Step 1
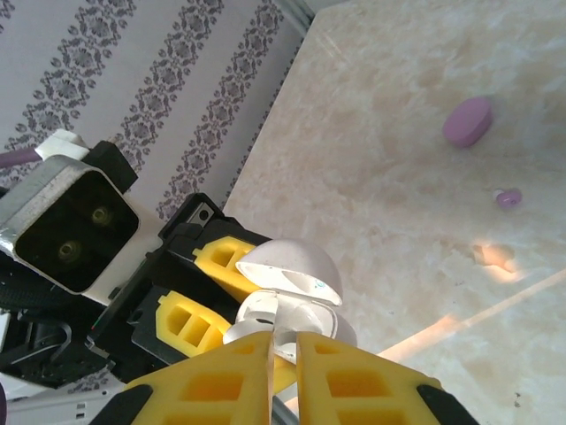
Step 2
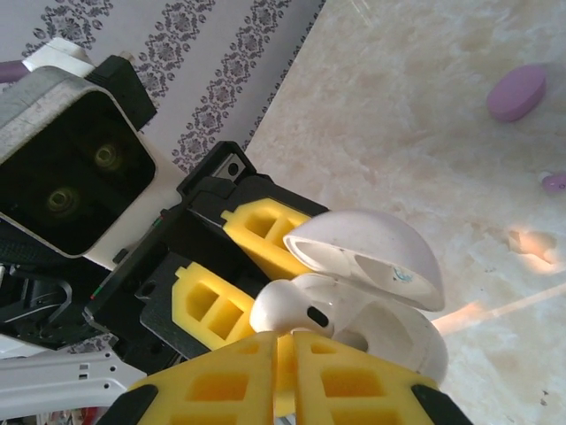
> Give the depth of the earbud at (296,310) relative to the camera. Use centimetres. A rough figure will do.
9 centimetres.
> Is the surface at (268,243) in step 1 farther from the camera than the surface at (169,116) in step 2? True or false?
False.
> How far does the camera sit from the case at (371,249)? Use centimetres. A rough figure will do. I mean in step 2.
8 centimetres.
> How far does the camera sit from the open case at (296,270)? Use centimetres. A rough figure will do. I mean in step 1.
11 centimetres.
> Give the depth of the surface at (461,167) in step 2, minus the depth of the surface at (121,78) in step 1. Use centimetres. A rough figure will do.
-22 centimetres.
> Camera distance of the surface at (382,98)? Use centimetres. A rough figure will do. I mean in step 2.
52 centimetres.
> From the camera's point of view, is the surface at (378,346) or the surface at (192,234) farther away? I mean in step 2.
The surface at (192,234).
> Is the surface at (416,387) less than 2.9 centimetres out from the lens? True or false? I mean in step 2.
False.
